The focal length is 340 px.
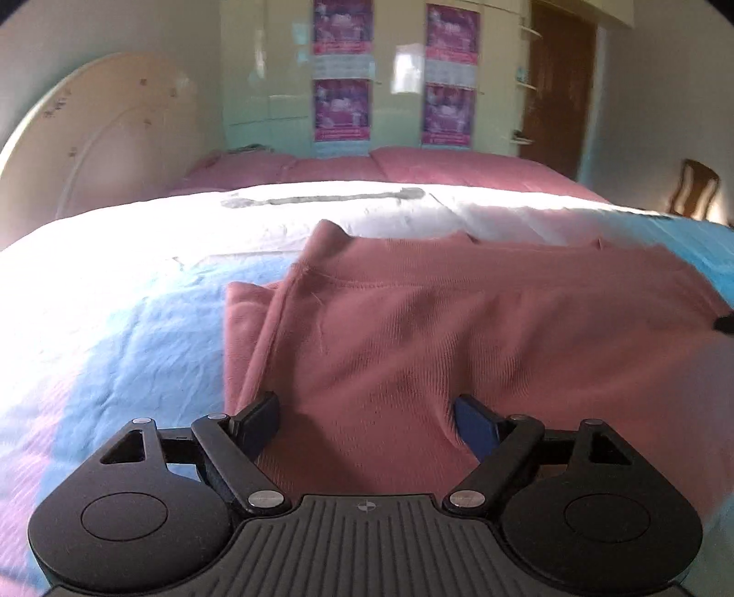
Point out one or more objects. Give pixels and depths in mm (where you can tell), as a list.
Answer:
- pink ribbed garment (435, 330): 183 mm
- brown door (559, 83): 2278 mm
- cream headboard (101, 133)
- chair (695, 188)
- pink cover (435, 166): 1325 mm

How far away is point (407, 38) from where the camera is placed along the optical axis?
1.68 m

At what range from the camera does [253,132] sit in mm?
1906

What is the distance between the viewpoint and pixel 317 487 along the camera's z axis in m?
0.12

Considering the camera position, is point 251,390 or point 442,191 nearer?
point 251,390

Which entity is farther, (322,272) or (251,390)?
(322,272)

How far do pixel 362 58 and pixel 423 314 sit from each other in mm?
2298

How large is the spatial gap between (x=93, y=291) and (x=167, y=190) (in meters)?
1.17

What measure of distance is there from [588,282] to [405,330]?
161 millimetres

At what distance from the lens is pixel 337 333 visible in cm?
18.2

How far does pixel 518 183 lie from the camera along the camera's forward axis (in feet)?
4.02

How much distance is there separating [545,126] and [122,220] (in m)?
3.41

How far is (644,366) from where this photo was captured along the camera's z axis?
160 millimetres

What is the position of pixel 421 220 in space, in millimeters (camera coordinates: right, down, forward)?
(46, -94, 306)

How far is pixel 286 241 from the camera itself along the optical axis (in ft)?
0.86

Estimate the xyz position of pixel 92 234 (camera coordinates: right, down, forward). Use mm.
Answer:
(-316, -99, 285)

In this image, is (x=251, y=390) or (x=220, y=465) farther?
(x=251, y=390)

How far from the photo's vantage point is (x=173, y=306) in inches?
7.80
